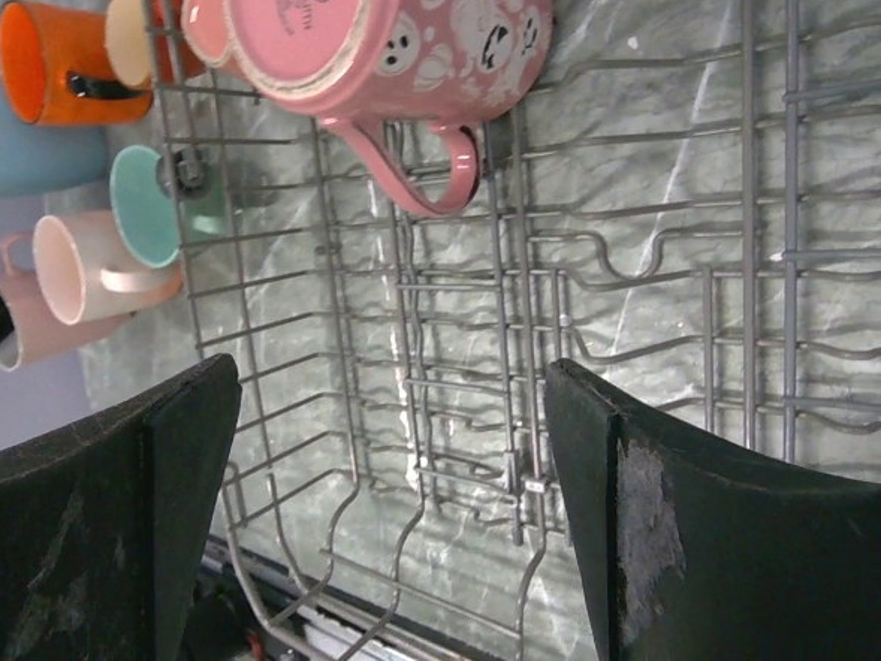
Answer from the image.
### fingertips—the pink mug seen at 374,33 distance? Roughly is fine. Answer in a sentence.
The pink mug seen at 374,33 is located 11 cm from the end effector's fingertips.

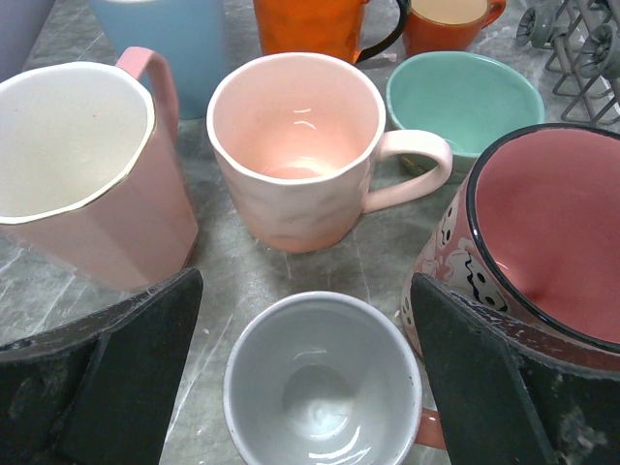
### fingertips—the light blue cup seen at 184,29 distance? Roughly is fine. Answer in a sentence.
The light blue cup seen at 184,29 is located 18 cm from the end effector's fingertips.

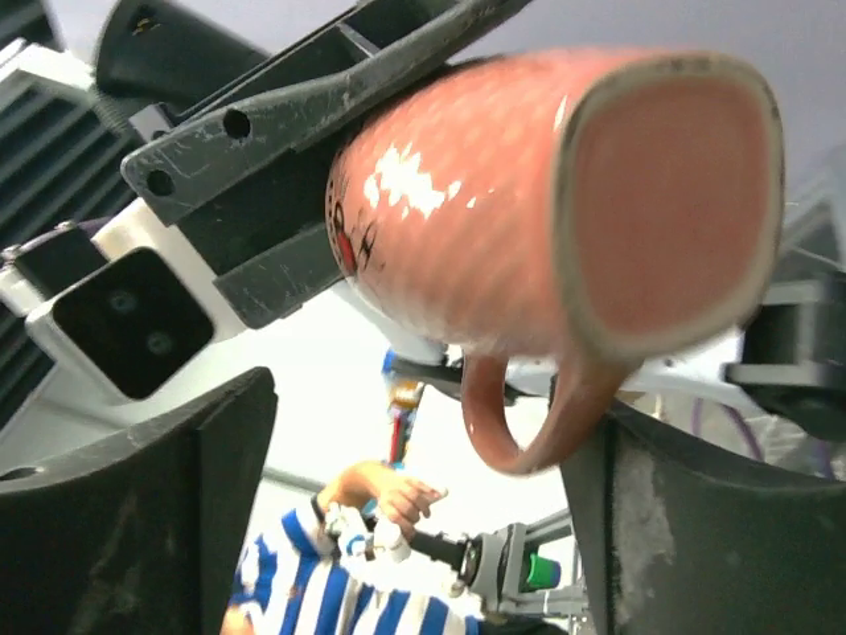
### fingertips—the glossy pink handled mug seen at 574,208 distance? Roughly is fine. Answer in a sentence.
The glossy pink handled mug seen at 574,208 is located 9 cm from the end effector's fingertips.

